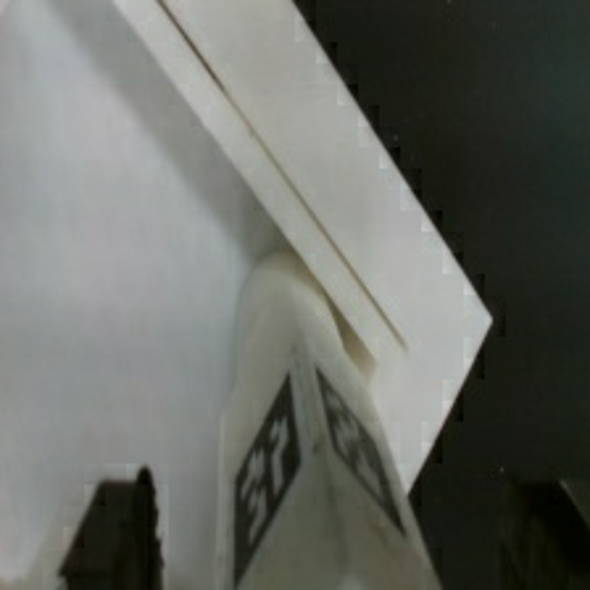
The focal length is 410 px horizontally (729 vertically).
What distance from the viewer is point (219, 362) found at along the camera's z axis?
0.487ft

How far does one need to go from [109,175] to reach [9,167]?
0.029m

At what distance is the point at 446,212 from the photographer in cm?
15.3

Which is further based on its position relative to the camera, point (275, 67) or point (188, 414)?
point (188, 414)

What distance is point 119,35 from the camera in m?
0.125

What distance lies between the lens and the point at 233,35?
0.106 m

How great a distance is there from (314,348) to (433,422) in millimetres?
57

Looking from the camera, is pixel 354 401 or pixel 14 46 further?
pixel 14 46

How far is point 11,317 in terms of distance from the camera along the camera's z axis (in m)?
0.135

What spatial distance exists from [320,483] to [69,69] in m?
0.106

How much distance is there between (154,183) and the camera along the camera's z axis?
13.4 centimetres

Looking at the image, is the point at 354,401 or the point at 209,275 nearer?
the point at 354,401

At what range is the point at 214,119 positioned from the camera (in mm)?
109

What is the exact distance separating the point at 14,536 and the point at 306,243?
12.3 cm

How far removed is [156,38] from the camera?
10.5cm

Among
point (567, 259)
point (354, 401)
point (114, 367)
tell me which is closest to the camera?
point (354, 401)

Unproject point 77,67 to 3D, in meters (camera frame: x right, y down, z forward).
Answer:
(-0.066, -0.038, 0.125)

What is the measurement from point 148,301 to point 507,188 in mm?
131

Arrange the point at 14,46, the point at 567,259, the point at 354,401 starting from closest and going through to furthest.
the point at 354,401 → the point at 14,46 → the point at 567,259

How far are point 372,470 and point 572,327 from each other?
0.131m

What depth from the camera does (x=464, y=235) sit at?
15.6 centimetres

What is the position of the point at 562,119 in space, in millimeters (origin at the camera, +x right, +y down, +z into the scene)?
(97, -35, 154)

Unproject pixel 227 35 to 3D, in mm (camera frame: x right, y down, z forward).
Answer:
(-18, -37, 106)
